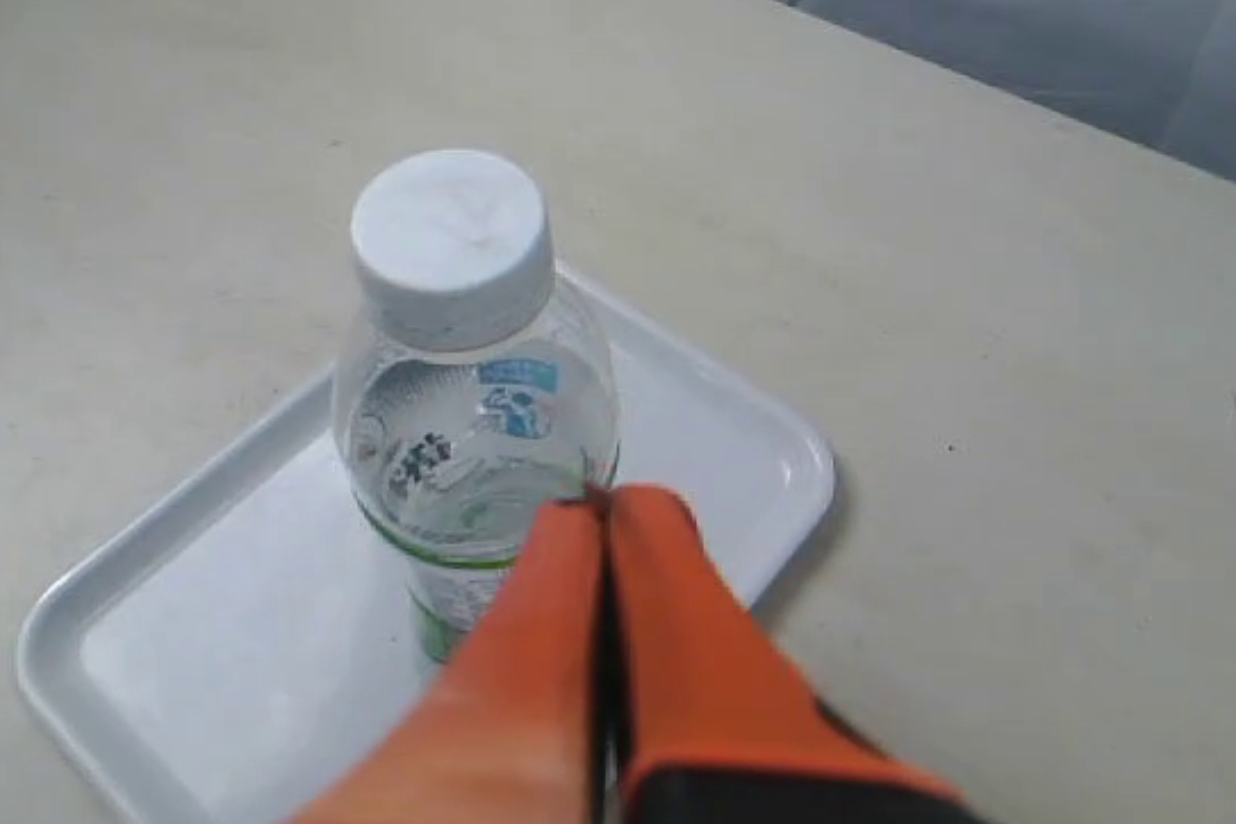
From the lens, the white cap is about 22.4 centimetres away.
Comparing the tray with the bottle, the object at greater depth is the tray.
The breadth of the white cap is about 3.9 centimetres.
